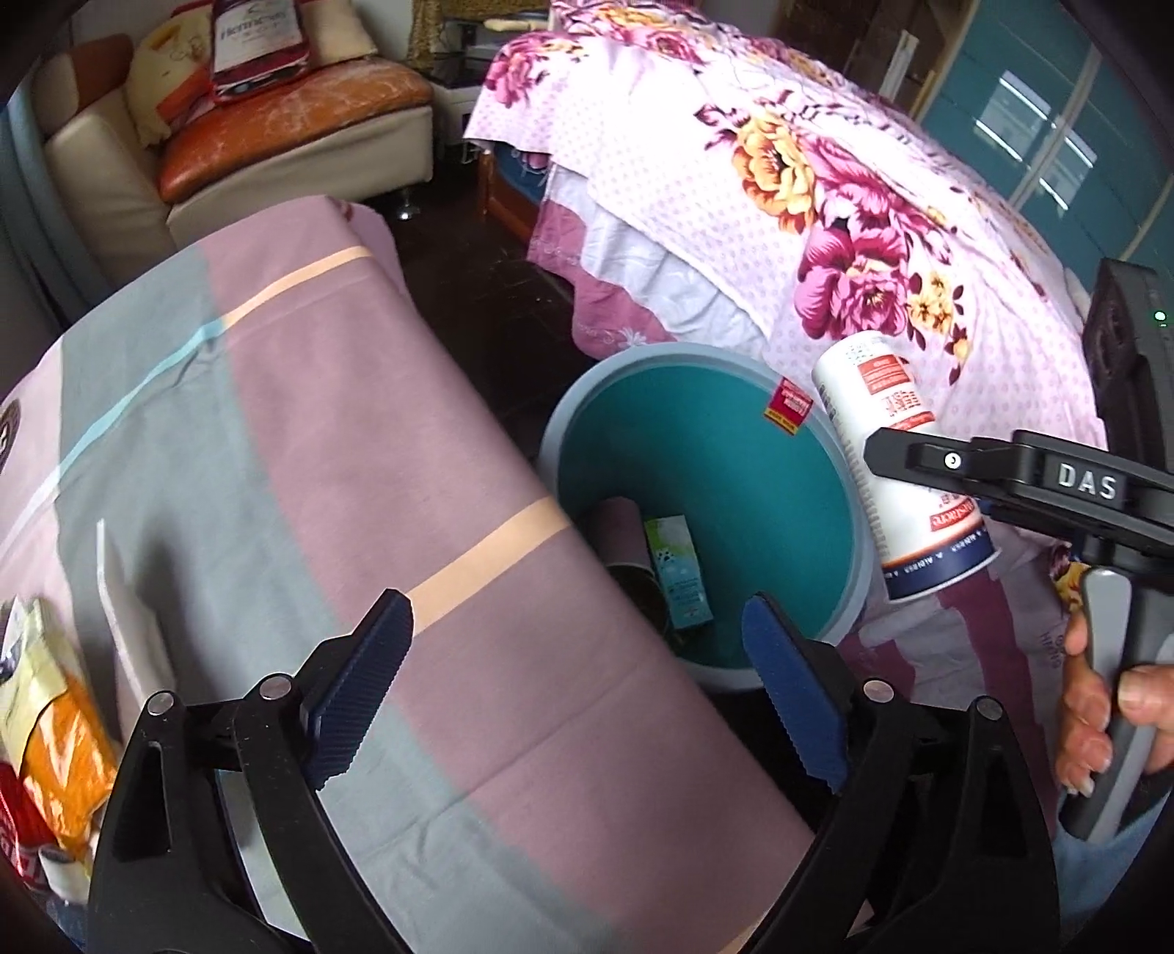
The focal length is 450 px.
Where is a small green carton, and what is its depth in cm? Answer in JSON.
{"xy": [679, 573], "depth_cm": 45.9}
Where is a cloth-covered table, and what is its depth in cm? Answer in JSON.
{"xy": [293, 456], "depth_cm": 17.2}
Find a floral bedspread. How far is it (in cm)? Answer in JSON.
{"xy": [808, 183], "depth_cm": 27.7}
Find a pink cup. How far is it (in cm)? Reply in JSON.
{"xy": [624, 536], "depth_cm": 44.9}
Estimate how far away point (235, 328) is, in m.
0.197
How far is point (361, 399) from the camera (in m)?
0.189
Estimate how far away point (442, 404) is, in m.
0.195
